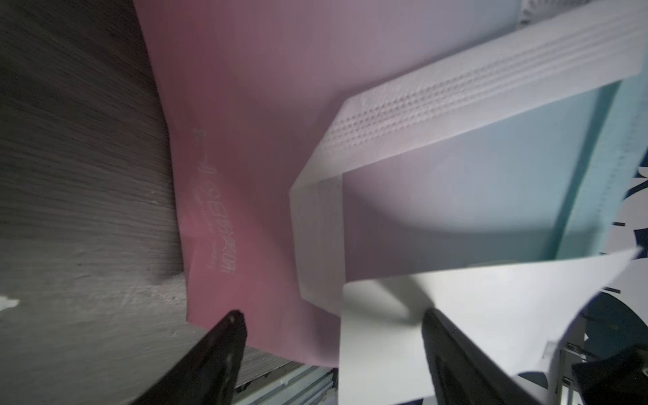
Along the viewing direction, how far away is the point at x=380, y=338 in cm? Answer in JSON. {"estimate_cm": 10.3}
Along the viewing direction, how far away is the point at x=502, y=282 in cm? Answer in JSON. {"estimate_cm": 9.7}
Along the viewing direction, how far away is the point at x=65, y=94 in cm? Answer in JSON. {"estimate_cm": 11.6}
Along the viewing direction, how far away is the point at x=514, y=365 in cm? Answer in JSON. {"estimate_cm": 12.8}
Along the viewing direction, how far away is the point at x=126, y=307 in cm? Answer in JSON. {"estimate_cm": 15.0}
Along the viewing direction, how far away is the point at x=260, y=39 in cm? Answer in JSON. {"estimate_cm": 8.9}
